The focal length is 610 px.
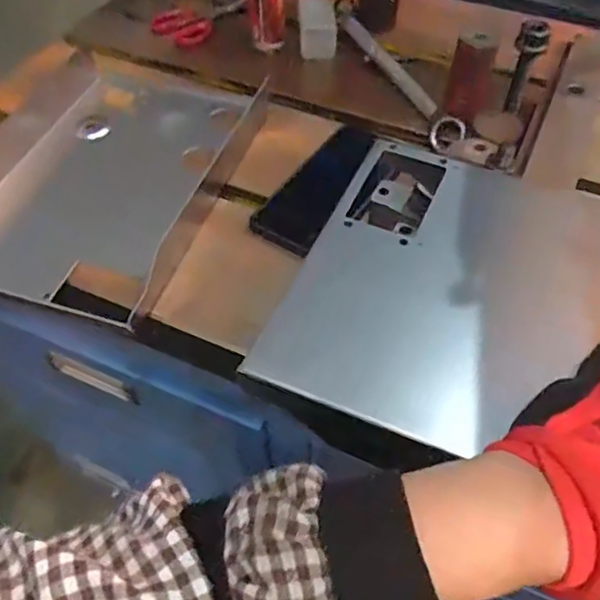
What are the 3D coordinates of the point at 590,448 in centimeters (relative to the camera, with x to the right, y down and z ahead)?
(11.8, 6.0, 24.5)

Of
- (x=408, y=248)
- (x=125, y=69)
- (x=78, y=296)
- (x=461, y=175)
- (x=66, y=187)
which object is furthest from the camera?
(x=125, y=69)

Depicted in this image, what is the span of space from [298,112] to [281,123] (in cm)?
2.5

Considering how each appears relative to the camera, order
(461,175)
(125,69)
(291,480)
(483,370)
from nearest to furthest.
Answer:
1. (291,480)
2. (483,370)
3. (461,175)
4. (125,69)

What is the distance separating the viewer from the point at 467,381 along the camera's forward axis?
308mm

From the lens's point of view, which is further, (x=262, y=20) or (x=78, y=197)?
(x=262, y=20)

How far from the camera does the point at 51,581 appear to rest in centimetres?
21.7

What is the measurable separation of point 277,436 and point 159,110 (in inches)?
14.94

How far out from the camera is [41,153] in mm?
621

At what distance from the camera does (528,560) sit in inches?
8.67

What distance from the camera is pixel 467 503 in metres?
0.23

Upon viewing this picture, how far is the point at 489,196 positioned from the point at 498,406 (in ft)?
0.50

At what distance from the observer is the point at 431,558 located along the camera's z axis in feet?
0.74

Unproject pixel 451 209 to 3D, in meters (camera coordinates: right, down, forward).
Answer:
(0.095, -0.057, 0.378)

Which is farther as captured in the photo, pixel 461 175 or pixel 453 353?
pixel 461 175

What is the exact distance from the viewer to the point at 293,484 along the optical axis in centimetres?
25.0

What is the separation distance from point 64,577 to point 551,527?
0.17m

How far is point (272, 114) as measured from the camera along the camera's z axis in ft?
2.11

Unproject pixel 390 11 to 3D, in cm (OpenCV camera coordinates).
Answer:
(11.2, -35.9, 75.0)

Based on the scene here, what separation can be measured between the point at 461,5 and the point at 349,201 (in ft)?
1.40

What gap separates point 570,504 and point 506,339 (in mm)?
112

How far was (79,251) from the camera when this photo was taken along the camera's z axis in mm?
622

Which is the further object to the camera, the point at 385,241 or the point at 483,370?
the point at 385,241
